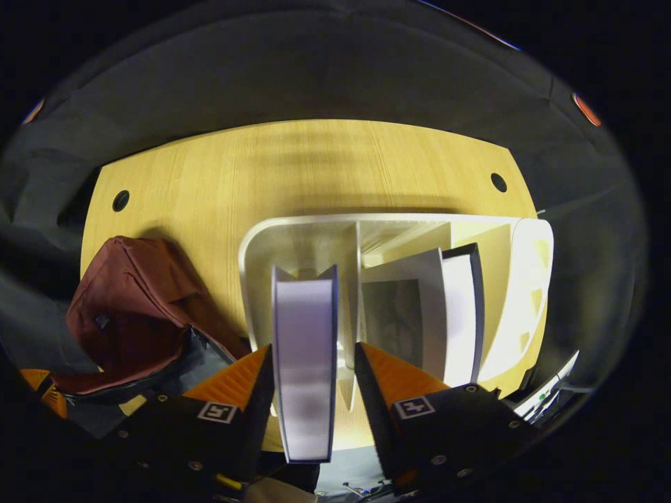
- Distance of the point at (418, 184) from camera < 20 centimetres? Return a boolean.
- false
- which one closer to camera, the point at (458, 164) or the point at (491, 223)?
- the point at (491, 223)
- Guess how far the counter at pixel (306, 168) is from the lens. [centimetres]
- approx. 36.5 centimetres
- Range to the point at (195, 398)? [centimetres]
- approx. 6.2 centimetres
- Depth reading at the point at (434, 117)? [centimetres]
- approx. 37.7 centimetres
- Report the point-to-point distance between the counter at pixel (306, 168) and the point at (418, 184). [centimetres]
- approx. 20.9 centimetres
